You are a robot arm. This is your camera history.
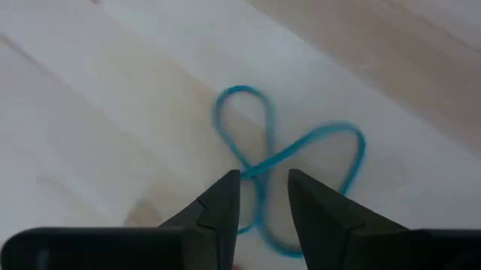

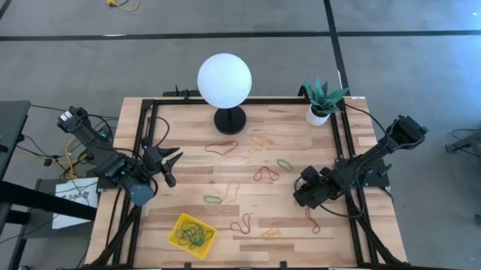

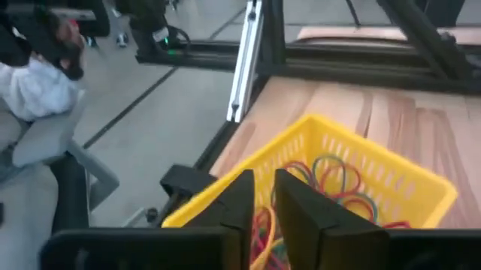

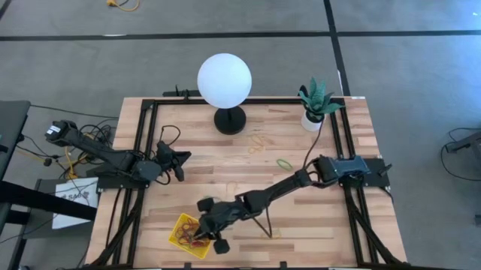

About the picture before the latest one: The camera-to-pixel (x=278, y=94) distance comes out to 12.9 inches.
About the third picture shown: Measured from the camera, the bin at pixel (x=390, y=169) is 6.6 inches away.
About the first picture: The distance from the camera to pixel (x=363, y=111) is 4.4 inches.
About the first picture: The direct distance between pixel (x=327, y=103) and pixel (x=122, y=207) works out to 4.6 inches.
